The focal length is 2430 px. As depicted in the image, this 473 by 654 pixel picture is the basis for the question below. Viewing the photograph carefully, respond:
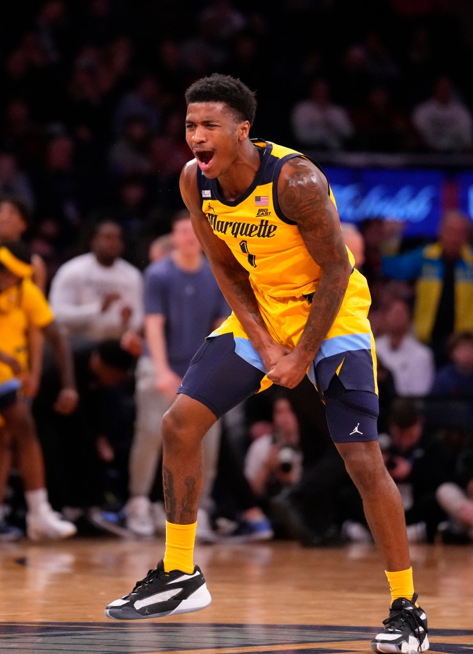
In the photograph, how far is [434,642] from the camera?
26.6 ft

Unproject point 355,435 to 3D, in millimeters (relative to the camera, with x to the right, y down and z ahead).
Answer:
(394, 359, 8062)

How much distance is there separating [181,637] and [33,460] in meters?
6.71

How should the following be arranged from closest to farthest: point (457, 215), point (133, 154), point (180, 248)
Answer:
point (180, 248)
point (457, 215)
point (133, 154)

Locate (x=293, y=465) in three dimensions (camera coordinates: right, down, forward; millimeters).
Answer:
(388, 938, 16422)

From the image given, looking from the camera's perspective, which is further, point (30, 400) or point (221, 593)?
point (30, 400)

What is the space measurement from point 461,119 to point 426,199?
196 cm

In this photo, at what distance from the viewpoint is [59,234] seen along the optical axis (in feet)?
69.5

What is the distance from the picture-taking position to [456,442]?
1659 centimetres

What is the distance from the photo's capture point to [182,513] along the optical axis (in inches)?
330

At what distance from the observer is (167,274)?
15.9 metres

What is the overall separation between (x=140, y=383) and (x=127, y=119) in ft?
23.1

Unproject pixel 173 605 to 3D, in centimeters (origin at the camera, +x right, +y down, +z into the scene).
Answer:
(-21, 94, 820)

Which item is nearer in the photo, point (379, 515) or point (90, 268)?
point (379, 515)

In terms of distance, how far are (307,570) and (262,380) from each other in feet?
14.0

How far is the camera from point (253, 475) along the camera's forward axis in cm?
1691

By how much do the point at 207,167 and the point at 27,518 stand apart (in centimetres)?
733

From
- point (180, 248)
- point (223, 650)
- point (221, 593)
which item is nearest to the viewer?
point (223, 650)

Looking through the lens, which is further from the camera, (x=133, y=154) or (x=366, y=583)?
(x=133, y=154)

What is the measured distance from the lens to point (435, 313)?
19687 mm

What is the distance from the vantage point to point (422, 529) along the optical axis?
52.0ft

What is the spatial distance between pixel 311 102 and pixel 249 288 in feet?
54.9

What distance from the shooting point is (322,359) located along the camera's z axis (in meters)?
8.31
